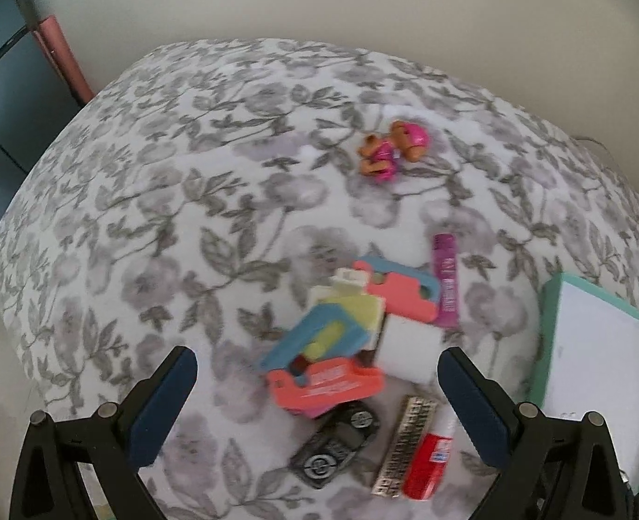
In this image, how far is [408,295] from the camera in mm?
203

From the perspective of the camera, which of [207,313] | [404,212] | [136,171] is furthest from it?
[136,171]

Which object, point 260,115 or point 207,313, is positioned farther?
point 260,115

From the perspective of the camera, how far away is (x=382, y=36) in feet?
1.219

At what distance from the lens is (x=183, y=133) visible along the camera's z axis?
328mm

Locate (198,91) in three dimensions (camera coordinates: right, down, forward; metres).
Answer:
(-0.192, -0.271, 0.372)

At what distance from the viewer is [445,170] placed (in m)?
0.271

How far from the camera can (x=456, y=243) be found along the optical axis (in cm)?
23.8

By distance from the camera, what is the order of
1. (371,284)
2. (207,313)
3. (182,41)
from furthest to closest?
(182,41), (207,313), (371,284)

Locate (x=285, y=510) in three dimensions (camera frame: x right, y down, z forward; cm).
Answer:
(-2.6, 19.3, 15.7)

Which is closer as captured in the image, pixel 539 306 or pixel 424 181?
pixel 539 306

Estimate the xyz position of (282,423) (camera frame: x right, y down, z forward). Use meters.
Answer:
(-0.027, 0.123, 0.188)

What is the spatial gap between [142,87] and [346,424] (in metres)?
0.646

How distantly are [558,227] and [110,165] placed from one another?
59.0 centimetres

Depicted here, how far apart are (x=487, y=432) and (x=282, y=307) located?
180 mm

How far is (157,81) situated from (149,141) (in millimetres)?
218

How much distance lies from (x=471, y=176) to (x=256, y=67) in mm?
366

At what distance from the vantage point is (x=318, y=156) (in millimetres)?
288

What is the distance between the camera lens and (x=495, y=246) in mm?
235

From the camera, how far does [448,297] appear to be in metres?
0.210

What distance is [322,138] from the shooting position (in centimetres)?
28.5

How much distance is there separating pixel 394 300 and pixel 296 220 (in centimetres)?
11.4
